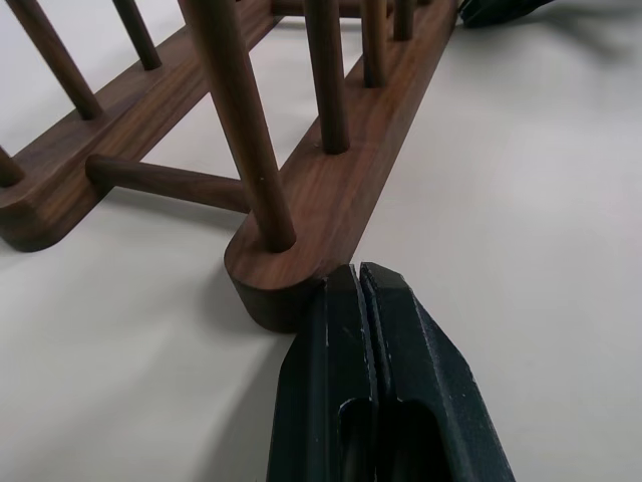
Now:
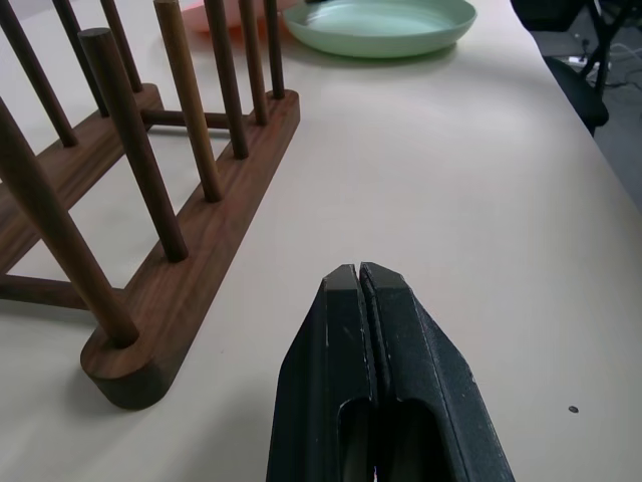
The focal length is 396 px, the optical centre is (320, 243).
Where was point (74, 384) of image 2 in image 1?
[211, 289]
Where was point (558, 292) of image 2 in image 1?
out of view
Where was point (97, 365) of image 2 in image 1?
[245, 270]
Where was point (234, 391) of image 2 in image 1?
hidden
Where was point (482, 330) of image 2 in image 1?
out of view
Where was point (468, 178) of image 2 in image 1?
out of view
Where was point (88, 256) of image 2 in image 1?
[255, 106]
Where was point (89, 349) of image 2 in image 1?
[235, 249]
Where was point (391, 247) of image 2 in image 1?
[619, 162]
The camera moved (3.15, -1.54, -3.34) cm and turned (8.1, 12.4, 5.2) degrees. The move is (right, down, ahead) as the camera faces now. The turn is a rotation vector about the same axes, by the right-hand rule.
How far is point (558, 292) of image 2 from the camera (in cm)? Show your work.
Match in image 1: out of view, so can't triangulate
Depth ≈ 15.2 cm
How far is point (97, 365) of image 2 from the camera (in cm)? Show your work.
Match in image 1: (245, 270)
Lens distortion: small
With the camera's turn undone = (245, 270) rotated by (-8.1, -12.4, -5.2) degrees = (154, 343)
Disparity in x = 154 - 97 = 57 px
Pixels from centre = 154 - 320 = -166 px
Depth = (focal length · move right - pixels from centre · move ahead) / disparity = (396 · 3.15 - (-166) · (-3.34)) / 57 = (1247.4 - 554.44) / 57 = 692.96 / 57 = 12.2 cm
